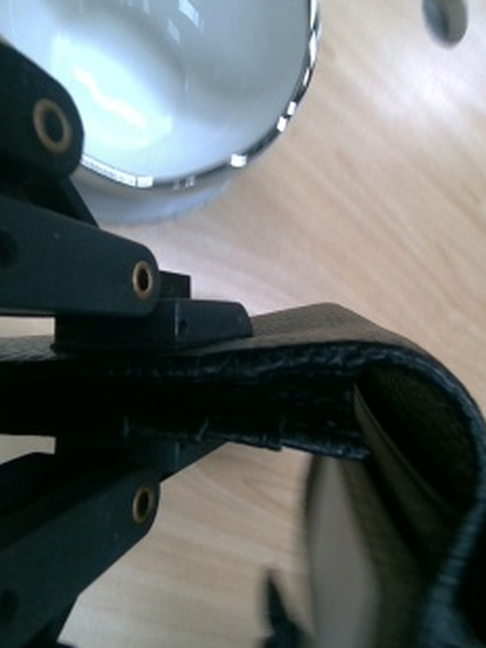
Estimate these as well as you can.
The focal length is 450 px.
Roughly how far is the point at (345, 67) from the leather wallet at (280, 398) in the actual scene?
30.1 cm.
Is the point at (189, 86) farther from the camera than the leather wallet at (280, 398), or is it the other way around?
The point at (189, 86).
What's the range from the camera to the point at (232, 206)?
27.7 cm.
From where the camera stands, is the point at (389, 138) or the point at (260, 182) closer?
The point at (260, 182).
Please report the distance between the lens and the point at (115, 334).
7.9 cm.
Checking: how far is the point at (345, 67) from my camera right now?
30.6 cm.
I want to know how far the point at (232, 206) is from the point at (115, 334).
21.1 cm.
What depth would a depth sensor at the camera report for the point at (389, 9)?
31.9 cm.
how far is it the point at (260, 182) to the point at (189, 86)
7.1 cm.
